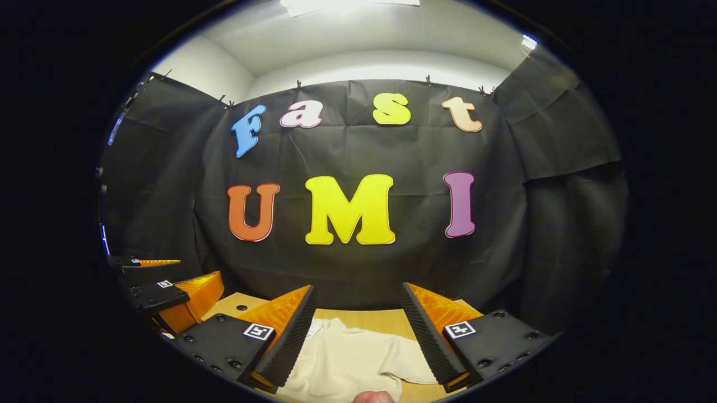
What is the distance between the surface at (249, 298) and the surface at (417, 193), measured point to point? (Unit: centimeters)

97.7 cm.

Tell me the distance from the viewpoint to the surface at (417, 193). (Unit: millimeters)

717 mm.

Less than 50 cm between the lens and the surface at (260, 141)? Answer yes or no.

No.

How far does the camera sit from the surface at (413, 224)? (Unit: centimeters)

70.1 cm.

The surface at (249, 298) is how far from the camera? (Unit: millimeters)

652 mm.

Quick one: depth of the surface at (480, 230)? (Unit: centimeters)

67.6 cm.

